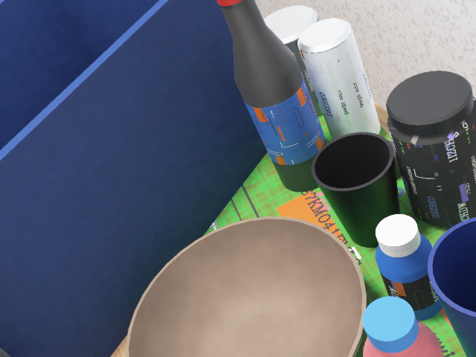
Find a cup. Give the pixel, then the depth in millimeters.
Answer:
(355,169), 561 millimeters

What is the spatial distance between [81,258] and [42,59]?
0.36 m

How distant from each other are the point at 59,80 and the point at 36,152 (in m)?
0.36

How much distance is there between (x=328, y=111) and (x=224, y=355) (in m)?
0.26

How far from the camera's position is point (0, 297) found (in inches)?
18.92

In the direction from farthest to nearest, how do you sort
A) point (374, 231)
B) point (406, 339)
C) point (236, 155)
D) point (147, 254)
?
point (236, 155), point (147, 254), point (374, 231), point (406, 339)

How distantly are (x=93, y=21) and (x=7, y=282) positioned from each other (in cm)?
41.5

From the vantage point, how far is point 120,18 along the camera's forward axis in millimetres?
749

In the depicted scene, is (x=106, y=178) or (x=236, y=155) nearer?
(x=106, y=178)

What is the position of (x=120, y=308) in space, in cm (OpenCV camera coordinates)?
(-11.0, 12.1, 57.8)

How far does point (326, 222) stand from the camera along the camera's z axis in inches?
23.57

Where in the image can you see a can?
[338, 77]

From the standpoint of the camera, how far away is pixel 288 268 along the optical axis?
0.54 metres

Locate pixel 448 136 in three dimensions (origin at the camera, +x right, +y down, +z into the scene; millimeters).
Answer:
(160, -32, 468)

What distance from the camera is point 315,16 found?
2.186ft

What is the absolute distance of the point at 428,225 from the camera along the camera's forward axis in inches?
21.66

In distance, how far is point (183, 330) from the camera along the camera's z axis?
0.54m

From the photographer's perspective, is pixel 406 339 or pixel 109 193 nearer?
pixel 406 339

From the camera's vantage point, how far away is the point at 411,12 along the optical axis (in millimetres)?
1192
